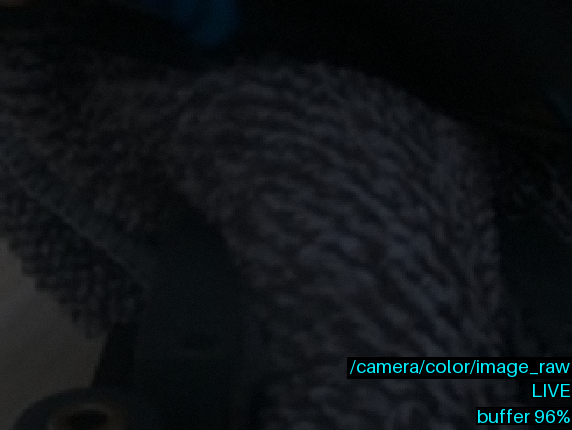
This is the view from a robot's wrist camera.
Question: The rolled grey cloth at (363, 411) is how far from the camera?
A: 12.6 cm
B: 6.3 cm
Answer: B

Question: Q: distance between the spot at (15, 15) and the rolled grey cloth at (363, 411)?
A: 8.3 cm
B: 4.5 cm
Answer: B

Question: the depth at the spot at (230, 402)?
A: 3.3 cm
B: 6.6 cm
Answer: B

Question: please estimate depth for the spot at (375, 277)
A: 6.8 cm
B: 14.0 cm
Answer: A

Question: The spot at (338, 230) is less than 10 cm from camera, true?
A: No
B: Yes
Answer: B

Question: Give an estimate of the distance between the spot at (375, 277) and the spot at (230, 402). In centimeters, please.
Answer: 1.4 cm

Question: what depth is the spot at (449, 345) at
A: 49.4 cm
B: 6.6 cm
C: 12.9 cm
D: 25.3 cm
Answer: B

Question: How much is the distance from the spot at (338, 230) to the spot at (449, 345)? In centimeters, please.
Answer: 1.2 cm

